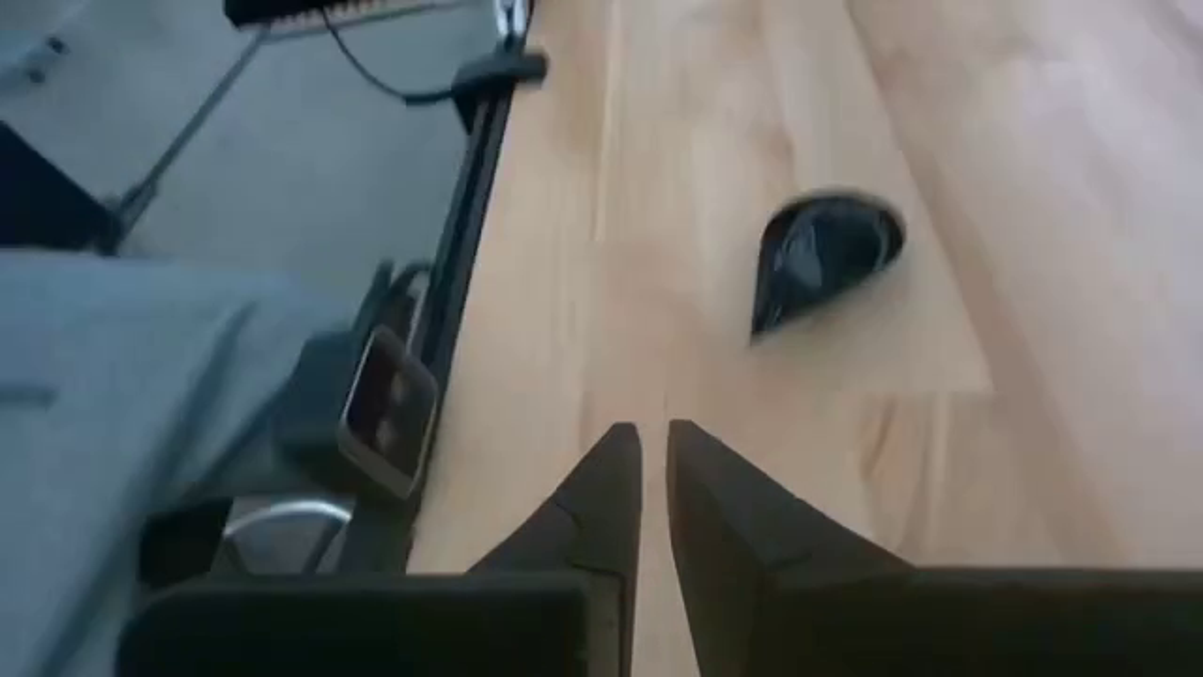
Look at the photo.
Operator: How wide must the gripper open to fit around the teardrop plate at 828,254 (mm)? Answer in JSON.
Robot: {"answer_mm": 60}
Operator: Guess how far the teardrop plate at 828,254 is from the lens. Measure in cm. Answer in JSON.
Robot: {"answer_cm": 23.3}
